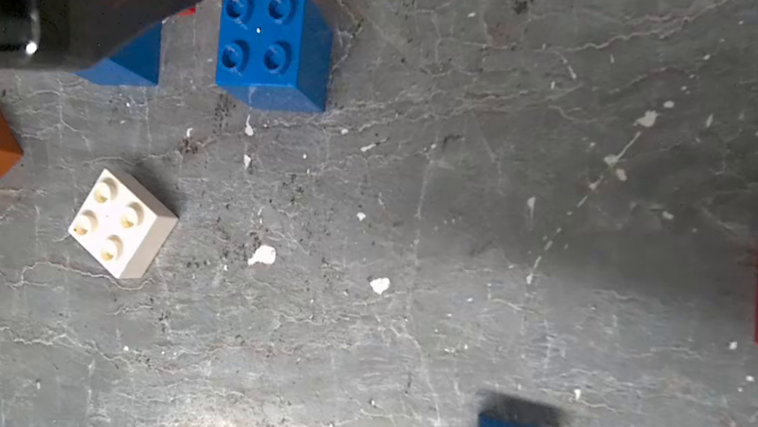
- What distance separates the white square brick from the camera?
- 247 millimeters
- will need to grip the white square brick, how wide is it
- 36 millimeters
